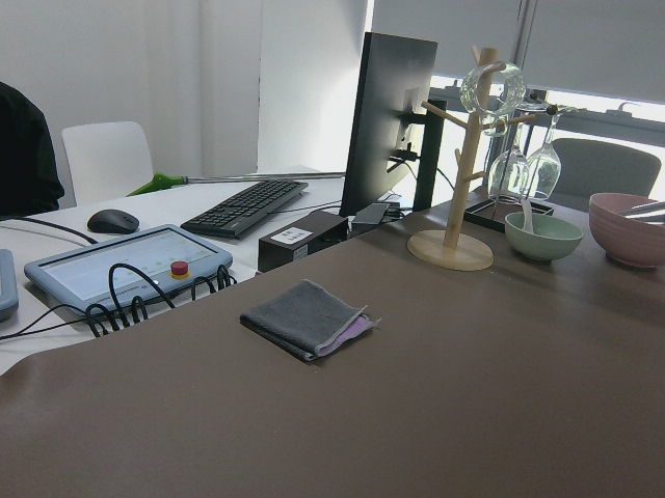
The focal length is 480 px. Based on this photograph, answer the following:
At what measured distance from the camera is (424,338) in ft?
1.967

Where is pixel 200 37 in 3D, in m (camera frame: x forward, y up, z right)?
(2.308, 1.025, -0.636)

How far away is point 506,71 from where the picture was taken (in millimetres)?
643

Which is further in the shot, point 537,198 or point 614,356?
point 537,198

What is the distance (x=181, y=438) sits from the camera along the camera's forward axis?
1.384 feet

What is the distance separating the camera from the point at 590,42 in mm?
1983

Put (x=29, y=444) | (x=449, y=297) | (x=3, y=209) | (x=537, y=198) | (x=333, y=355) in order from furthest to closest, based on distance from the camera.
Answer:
(x=3, y=209)
(x=537, y=198)
(x=449, y=297)
(x=333, y=355)
(x=29, y=444)

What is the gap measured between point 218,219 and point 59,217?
357 millimetres

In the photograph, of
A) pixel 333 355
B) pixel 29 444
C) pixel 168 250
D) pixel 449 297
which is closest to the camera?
pixel 29 444

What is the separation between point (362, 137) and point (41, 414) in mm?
621

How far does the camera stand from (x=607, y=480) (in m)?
0.421

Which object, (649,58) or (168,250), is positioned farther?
(649,58)

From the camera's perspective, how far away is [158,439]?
1.373 ft

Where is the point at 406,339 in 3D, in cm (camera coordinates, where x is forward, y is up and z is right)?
(59.3, -10.8, 9.0)

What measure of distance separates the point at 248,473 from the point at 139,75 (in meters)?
2.440

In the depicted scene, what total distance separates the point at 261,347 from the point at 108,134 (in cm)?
166.8

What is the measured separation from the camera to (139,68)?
94.23 inches

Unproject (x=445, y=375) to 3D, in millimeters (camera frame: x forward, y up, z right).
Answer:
(537, -137, 124)

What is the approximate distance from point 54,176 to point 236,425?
47.61 inches

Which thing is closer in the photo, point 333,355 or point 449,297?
point 333,355

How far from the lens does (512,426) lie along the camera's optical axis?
0.471 meters

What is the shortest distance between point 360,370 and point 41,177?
3.892 feet

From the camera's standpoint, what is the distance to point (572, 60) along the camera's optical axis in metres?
2.043
